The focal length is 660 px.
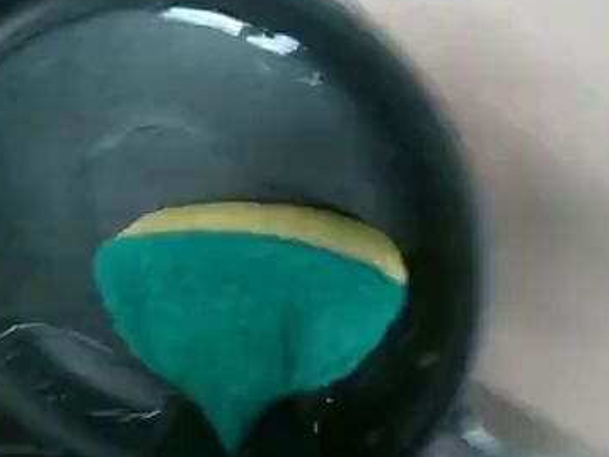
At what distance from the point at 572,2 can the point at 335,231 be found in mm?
74

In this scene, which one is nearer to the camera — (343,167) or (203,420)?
(203,420)

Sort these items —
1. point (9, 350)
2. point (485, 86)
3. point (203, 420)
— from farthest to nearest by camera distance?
point (9, 350), point (485, 86), point (203, 420)

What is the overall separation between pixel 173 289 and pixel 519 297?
89mm

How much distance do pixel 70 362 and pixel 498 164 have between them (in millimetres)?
129

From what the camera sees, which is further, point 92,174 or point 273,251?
point 92,174

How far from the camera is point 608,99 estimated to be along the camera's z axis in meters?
0.155

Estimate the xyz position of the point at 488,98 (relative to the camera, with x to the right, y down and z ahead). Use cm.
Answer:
(4.3, -3.1, 15.7)

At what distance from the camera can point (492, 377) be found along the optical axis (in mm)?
179

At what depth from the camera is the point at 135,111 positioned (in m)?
0.164

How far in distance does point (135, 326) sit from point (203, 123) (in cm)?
5.4

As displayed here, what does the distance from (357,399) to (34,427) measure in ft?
0.306

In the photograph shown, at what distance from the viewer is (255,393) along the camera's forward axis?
0.436 ft

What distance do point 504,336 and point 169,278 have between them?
9.0 centimetres

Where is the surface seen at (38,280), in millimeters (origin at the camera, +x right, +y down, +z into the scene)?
(-74, 14, 181)

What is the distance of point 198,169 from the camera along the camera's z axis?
16.7cm

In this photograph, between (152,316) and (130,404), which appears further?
(130,404)

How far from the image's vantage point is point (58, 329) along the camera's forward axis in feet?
0.606

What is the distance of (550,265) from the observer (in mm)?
168

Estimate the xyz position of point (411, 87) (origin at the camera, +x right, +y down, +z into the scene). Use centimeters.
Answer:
(2.2, -2.9, 13.8)

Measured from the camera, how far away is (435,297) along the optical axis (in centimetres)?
15.5

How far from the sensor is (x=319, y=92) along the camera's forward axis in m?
0.157

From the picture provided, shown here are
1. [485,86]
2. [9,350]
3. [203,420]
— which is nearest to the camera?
[203,420]
